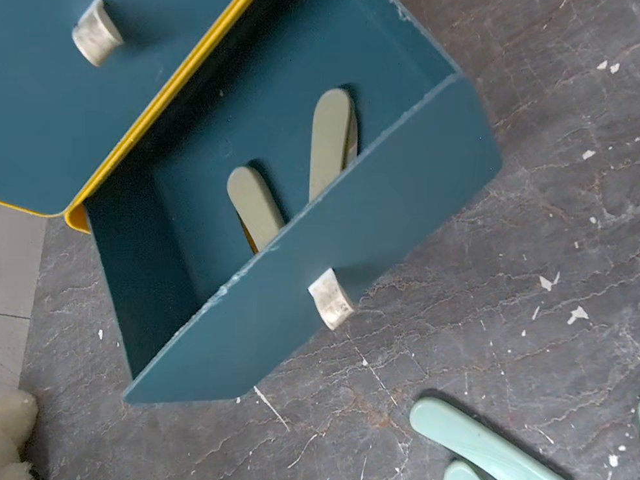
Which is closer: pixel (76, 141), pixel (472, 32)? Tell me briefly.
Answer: The closer one is pixel (76, 141).
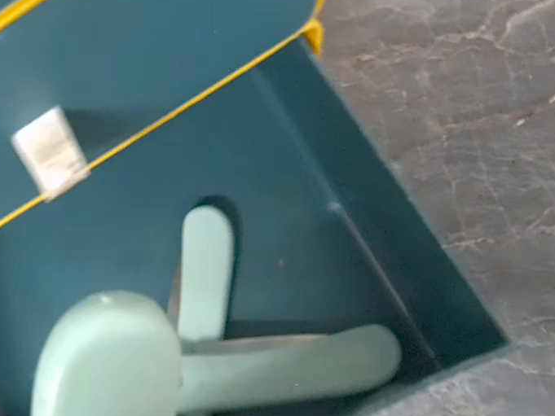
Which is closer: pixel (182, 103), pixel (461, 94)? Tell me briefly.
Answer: The closer one is pixel (182, 103).
